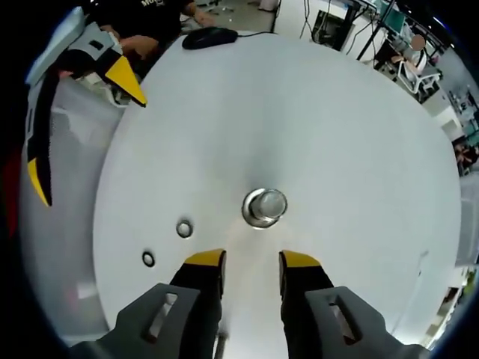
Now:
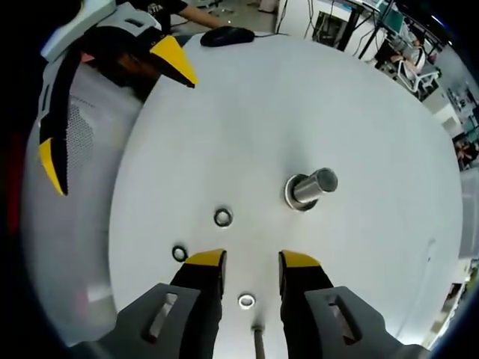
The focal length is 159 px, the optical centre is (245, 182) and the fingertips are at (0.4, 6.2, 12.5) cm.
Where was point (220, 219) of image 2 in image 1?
[182, 230]
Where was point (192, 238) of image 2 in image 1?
[159, 245]
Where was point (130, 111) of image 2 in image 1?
[111, 119]
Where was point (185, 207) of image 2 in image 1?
[152, 217]
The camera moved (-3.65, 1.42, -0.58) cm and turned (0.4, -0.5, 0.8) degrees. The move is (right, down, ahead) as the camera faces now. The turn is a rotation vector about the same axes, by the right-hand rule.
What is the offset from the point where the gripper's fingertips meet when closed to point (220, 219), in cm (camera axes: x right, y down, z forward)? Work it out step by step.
In image 1: (182, 230)
Lens distortion: too large to triangulate
Depth by eye ≈ 15.4 cm
Right of the camera = (x - centre x) × depth / focal length = (220 - 245) × 15.4 / 159 = -2.4 cm
Down from the camera = (y - centre y) × depth / focal length = (219 - 182) × 15.4 / 159 = 3.6 cm
Offset = (right, down, depth) - fingertips = (-2.4, 3.6, 15.4) - (0.4, 6.2, 12.5) = (-2.8, -2.6, 2.9) cm
Between the fingers? no
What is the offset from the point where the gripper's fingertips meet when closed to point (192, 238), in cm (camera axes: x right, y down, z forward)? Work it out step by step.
In image 1: (159, 245)
Lens distortion: too large to triangulate
Depth by eye ≈ 14.9 cm
Right of the camera ≈ -5.4 cm
Down from the camera ≈ 5.7 cm
Offset = (right, down, depth) - fingertips = (-5.4, 5.7, 14.9) - (0.4, 6.2, 12.5) = (-5.8, -0.5, 2.4) cm
Between the fingers? no
